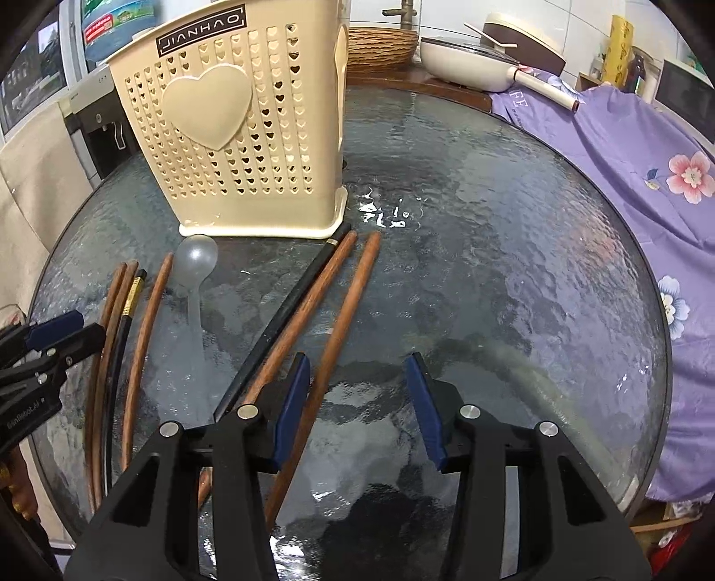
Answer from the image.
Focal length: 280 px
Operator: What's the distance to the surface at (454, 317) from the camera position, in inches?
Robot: 5.9 inches
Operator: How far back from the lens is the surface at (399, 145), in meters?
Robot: 0.278 meters
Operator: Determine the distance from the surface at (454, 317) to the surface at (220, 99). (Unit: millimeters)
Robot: 173 millimeters
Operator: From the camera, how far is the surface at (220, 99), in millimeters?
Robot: 101 millimeters
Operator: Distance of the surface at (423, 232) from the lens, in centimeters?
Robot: 19.0 centimeters
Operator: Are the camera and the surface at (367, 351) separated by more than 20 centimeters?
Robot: Nope
